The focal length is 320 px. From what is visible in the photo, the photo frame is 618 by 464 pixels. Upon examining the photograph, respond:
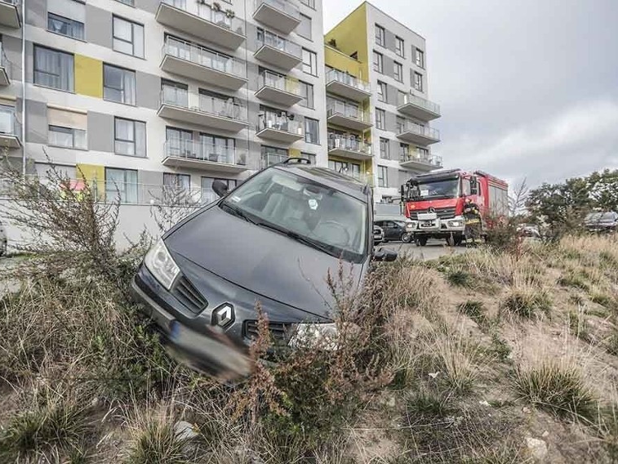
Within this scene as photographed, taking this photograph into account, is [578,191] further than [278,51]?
Yes

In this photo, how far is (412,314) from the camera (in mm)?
3990

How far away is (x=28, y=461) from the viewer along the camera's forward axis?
1.76 meters

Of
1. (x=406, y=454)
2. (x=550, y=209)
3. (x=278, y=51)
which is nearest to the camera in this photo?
(x=406, y=454)

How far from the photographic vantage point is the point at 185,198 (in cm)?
789

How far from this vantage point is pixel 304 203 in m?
3.81

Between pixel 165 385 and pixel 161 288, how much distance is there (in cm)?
69

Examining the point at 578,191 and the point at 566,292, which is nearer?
the point at 566,292

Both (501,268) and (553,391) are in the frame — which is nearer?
(553,391)

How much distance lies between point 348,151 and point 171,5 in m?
16.5

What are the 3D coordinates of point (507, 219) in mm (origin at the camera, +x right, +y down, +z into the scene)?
(4252, -272, 7055)

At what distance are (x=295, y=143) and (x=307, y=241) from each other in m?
23.3

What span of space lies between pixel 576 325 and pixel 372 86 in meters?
31.8

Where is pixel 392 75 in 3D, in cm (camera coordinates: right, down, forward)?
(854, -1611, 3354)

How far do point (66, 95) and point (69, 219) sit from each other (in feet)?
60.1

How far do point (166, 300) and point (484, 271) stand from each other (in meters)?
5.47

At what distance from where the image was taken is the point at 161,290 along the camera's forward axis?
2.38m

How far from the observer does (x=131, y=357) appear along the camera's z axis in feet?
7.66

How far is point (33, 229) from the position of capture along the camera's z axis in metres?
3.01

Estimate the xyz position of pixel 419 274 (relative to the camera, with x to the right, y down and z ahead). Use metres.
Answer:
(1.67, 0.65, 4.95)

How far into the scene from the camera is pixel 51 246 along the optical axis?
123 inches

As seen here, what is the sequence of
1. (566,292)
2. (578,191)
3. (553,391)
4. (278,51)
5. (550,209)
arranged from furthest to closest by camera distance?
(578,191) > (278,51) > (550,209) > (566,292) > (553,391)

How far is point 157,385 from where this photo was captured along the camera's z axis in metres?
2.33
